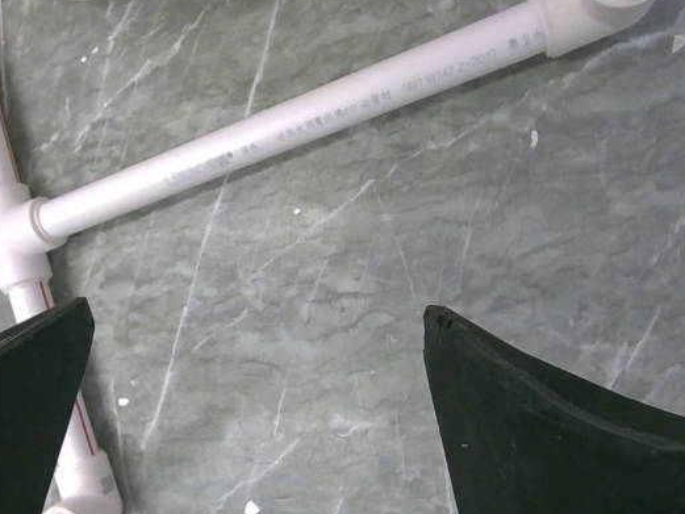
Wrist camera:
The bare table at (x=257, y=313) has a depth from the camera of 0.336 m.
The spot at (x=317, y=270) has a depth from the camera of 0.326 m.
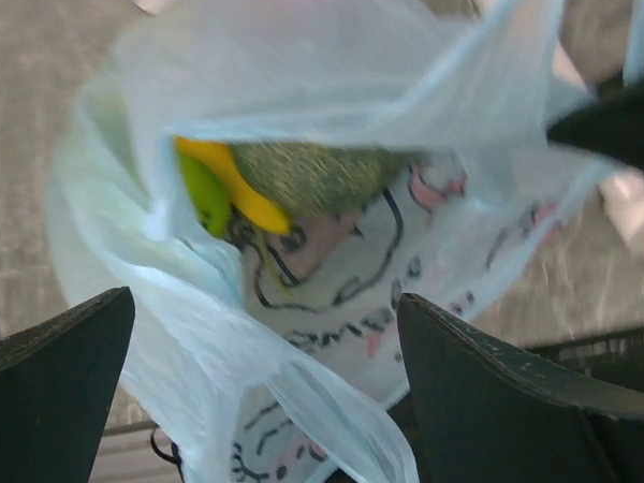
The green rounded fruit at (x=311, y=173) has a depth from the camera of 0.269 m.
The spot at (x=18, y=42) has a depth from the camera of 0.400 m.
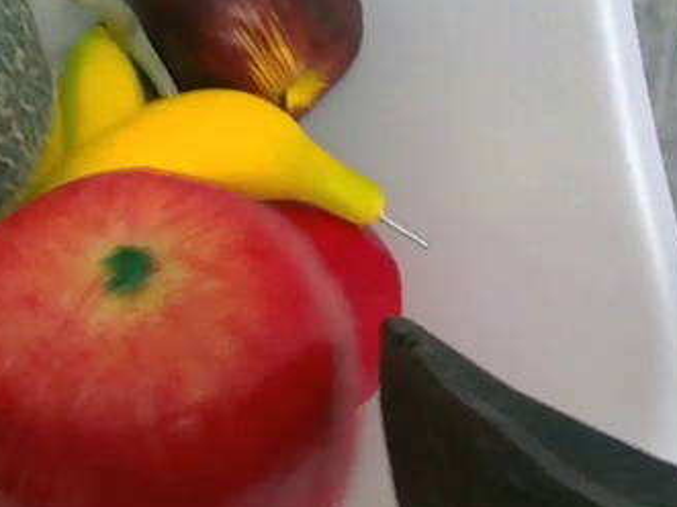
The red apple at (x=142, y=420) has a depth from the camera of 0.121 m.
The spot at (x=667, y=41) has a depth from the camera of 0.542 m.
